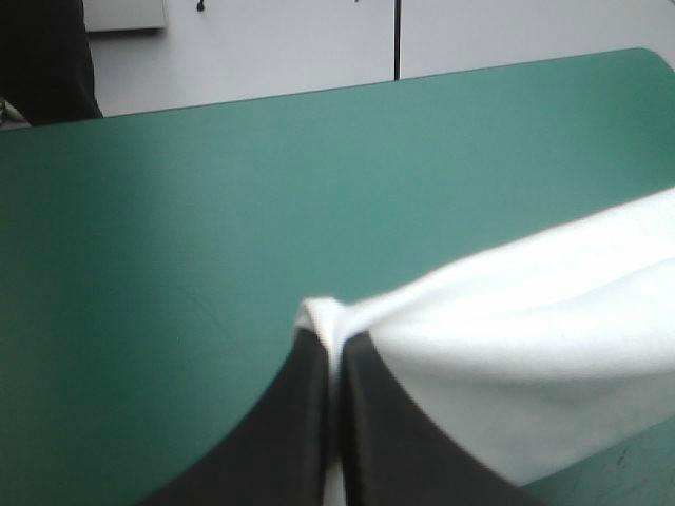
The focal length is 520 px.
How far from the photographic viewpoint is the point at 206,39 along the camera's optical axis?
2009 millimetres

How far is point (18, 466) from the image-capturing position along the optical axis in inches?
15.88

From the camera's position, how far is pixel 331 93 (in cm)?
69.0

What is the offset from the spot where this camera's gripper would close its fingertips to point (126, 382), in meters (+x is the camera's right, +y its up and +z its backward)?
(-0.179, -0.102, -0.329)

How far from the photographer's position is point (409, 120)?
2.226ft

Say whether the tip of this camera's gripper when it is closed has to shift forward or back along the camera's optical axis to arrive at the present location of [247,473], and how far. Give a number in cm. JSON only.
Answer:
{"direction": "back", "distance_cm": 5.5}

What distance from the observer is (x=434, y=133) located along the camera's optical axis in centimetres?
67.0

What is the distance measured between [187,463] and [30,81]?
72.5 centimetres

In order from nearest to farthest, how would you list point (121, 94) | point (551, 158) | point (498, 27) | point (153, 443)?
1. point (153, 443)
2. point (551, 158)
3. point (121, 94)
4. point (498, 27)

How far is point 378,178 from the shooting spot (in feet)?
2.020

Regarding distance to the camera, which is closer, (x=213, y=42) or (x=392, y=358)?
(x=392, y=358)

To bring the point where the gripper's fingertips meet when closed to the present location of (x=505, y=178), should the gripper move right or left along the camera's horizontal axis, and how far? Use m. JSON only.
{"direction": "right", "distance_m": 0.207}

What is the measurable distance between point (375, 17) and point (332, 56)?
32.7 centimetres

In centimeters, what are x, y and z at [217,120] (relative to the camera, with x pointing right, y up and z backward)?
(-14.2, 13.0, -63.8)

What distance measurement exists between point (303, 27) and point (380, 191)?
1.703 meters

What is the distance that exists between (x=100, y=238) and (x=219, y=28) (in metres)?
1.733

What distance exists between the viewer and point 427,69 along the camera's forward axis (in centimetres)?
205.3

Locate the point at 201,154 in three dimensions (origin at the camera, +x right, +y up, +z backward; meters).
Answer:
(-0.153, 0.084, -0.604)

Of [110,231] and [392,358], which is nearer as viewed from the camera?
[392,358]

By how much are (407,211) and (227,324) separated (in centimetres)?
23.7

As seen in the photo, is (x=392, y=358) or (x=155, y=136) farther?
(x=155, y=136)

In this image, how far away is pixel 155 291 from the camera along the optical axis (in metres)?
0.500

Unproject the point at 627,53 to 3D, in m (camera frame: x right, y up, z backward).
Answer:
(0.455, 0.271, -0.820)

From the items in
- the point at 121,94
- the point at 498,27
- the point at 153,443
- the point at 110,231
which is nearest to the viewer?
the point at 153,443

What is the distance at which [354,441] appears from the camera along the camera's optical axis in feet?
0.258

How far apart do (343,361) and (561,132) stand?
0.686m

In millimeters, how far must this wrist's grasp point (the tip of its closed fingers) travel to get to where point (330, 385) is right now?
15
